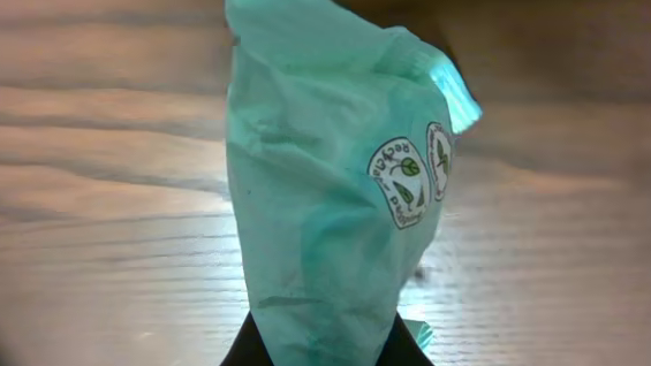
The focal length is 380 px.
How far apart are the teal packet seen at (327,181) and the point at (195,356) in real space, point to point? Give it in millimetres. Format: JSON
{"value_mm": 117}
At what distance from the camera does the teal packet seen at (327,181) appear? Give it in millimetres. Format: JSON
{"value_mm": 69}
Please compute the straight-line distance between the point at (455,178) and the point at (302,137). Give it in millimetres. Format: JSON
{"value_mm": 57}
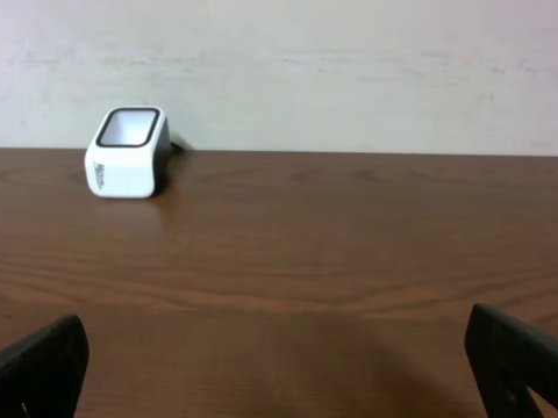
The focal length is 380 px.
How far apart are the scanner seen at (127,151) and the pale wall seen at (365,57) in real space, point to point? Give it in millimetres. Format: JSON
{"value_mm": 346}
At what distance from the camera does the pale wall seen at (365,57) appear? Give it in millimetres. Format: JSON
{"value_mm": 530}
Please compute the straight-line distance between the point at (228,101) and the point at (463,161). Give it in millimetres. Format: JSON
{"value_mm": 368}
